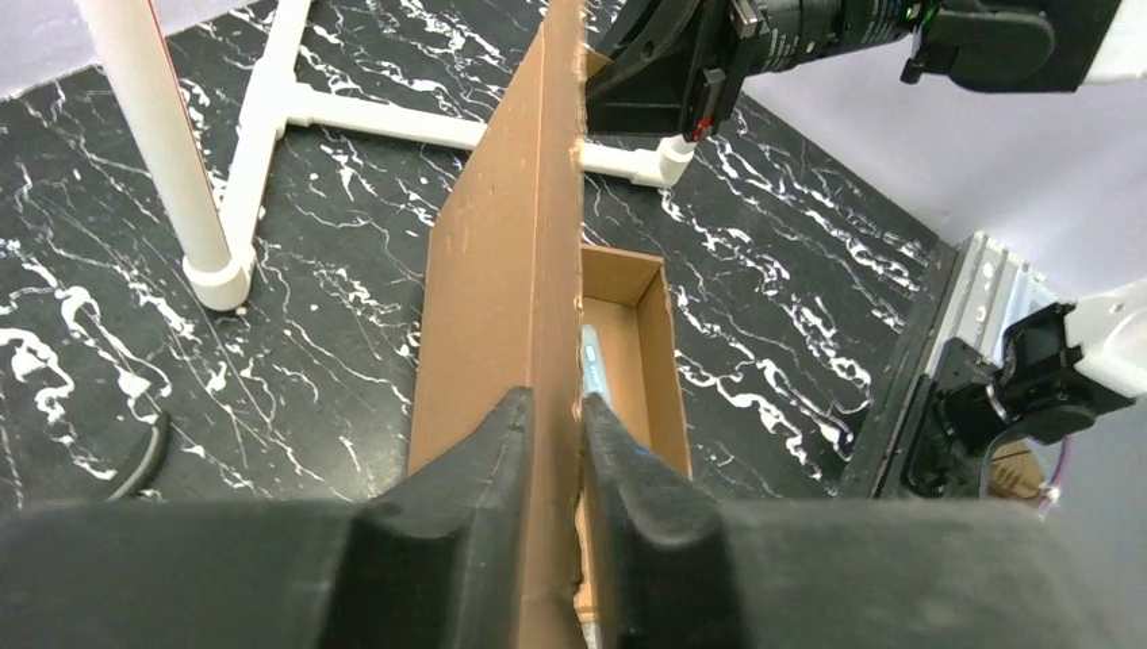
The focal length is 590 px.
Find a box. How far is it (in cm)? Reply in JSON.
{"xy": [626, 307], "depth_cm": 49.8}
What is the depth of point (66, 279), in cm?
39.3
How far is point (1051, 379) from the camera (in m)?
0.444
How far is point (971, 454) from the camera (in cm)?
53.3
